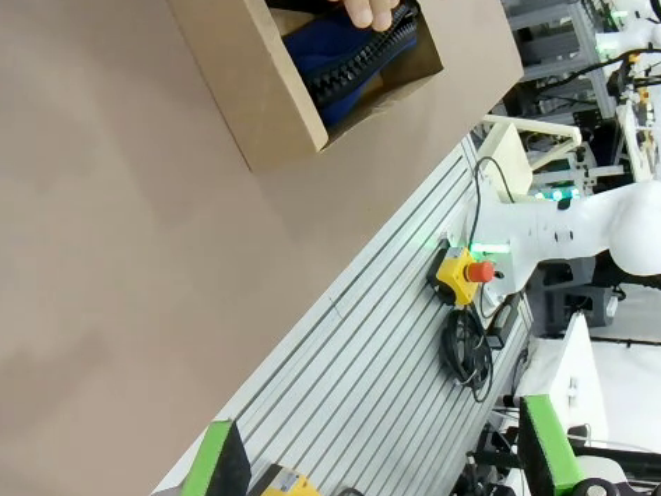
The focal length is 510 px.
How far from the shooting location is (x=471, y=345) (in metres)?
0.917

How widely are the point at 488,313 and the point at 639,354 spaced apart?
2.371 m

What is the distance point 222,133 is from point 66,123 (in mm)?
139

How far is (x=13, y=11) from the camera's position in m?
0.285

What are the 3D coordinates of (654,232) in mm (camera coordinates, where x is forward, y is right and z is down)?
(689, 510, -31)

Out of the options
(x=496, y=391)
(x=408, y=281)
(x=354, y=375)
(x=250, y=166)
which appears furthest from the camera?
(x=496, y=391)

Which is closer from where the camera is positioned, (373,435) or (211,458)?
(211,458)

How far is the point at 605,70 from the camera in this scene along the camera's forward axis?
2.114 m

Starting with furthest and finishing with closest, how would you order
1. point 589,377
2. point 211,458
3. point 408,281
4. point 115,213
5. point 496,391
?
point 589,377
point 496,391
point 408,281
point 115,213
point 211,458

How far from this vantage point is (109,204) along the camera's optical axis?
34.7cm

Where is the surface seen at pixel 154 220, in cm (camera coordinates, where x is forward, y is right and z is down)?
(37.3, -13.5, -2.2)

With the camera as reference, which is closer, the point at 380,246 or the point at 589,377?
the point at 380,246

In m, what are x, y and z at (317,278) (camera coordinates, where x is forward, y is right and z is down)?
(0.498, -0.013, 0.030)

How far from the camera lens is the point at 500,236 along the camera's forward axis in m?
0.909

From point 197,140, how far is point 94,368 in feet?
0.646

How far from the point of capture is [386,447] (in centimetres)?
76.9

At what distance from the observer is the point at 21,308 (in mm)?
294

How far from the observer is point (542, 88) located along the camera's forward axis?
2.559 metres

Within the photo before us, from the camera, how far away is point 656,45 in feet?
6.128

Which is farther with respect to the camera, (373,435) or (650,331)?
(650,331)

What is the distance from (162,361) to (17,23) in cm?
27.7

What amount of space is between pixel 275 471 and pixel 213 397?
0.265 m

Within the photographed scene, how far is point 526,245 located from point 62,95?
0.798 meters
